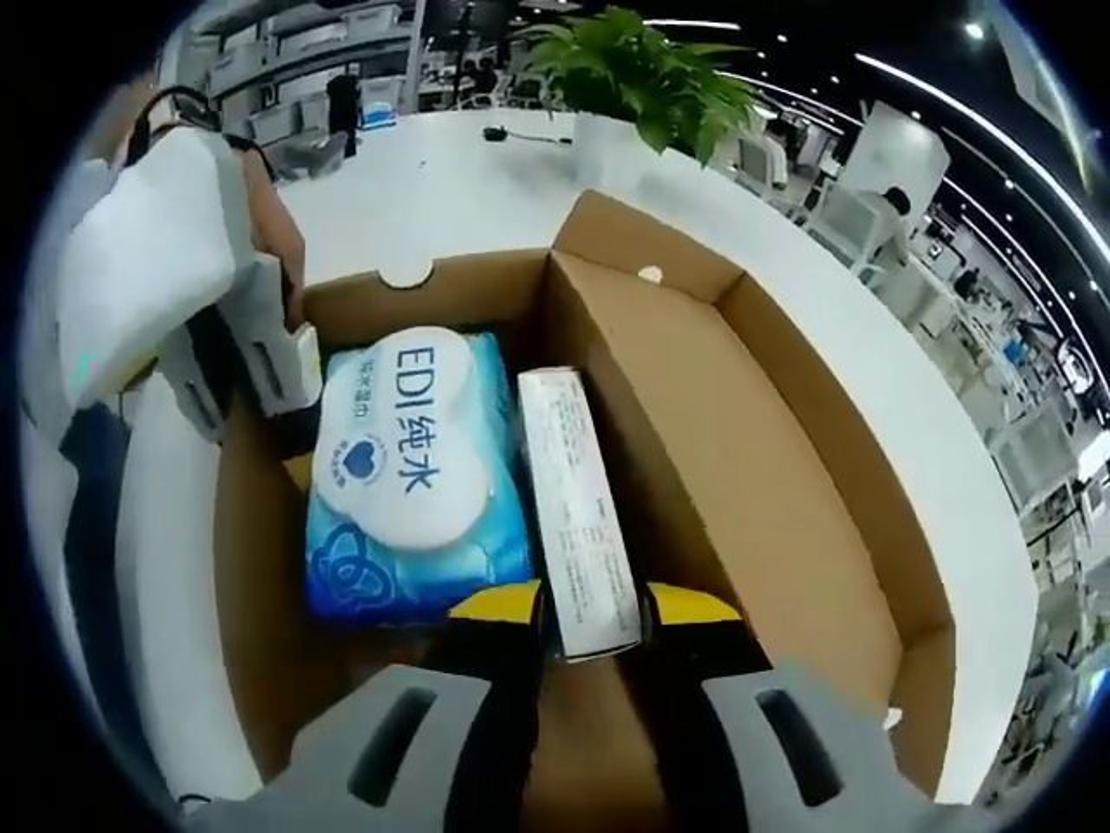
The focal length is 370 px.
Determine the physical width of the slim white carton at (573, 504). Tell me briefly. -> The slim white carton at (573, 504) is approximately 2.6 cm in width.
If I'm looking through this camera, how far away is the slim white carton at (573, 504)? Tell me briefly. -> Along the camera's viewing axis, the slim white carton at (573, 504) is 11.8 cm out.
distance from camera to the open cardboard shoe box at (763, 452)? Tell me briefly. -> The depth of the open cardboard shoe box at (763, 452) is 15.3 cm.
